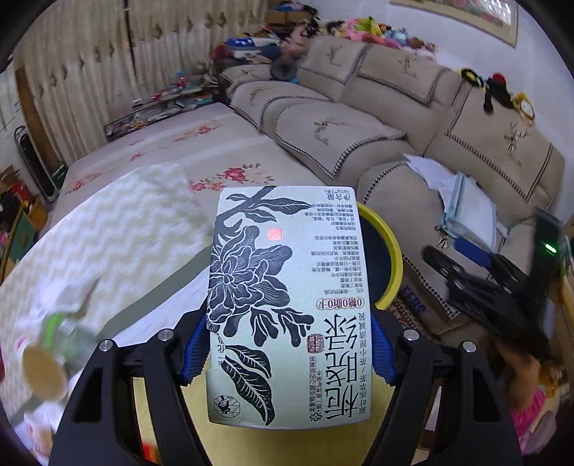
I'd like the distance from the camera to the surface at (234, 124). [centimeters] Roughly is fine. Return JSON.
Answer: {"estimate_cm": 158}
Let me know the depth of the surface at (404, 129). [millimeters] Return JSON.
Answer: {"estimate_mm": 1058}
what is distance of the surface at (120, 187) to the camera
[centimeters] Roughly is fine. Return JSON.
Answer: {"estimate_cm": 28}
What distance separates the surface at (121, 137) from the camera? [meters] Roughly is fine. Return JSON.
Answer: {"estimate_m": 1.59}
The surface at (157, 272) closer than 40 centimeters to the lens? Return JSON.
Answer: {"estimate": true}
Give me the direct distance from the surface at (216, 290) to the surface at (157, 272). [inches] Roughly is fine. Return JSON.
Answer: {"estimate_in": 7}
